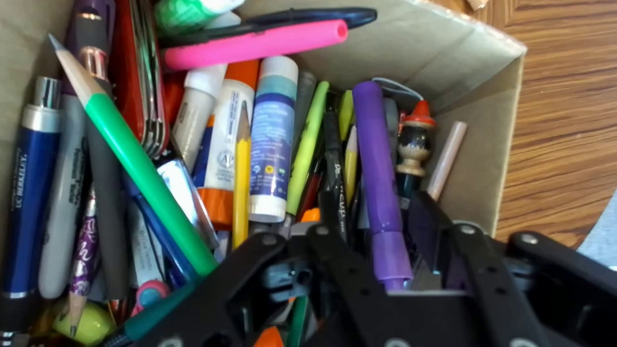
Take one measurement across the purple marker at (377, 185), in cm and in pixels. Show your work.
Real size: about 1.7 cm
Edges: (363, 188), (395, 183)
Size in pixels = sqrt((395 - 363)^2 + (188 - 183)^2) = 32 px
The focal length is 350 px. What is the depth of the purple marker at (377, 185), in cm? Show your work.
Depth = focal length * real size / size in pixels = 350 * 1.7 / 32 = 18.6 cm
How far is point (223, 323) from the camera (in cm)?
8.5
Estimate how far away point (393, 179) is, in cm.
19.1
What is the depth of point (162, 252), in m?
0.17
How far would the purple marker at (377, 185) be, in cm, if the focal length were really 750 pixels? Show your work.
Depth = focal length * real size / size in pixels = 750 * 1.7 / 32 = 39.8 cm
